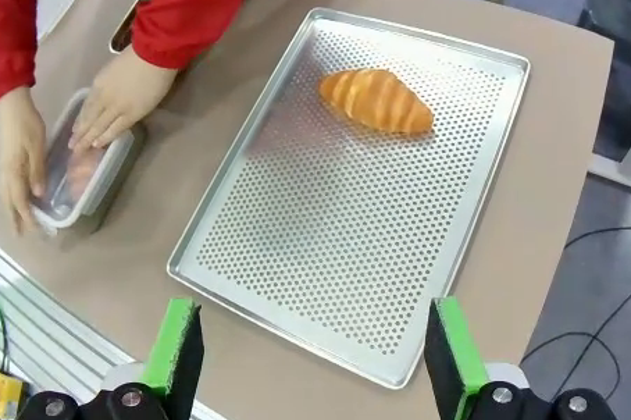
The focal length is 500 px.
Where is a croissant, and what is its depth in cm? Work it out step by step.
Position in the image: (373, 96)
Endpoints: (368, 127), (387, 71)
Apparent size = sqrt((387 - 368)**2 + (127 - 71)**2) = 59 px
Actual size ~ 6.7 cm
Distance from the camera = focal length * actual size / apparent size = 500 * 6.7 / 59 = 56.8 cm
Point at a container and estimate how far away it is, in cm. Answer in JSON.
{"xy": [85, 180], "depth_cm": 62.4}
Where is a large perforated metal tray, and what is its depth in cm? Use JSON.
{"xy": [330, 228], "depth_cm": 55.6}
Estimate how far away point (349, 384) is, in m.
0.487
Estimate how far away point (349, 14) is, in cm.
65.5
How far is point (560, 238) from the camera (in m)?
0.487
